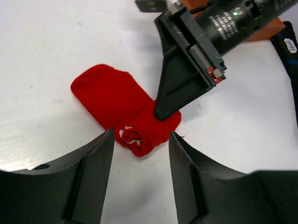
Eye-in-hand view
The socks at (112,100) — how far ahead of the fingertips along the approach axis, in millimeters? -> ~77mm.
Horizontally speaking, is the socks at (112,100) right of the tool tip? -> No.
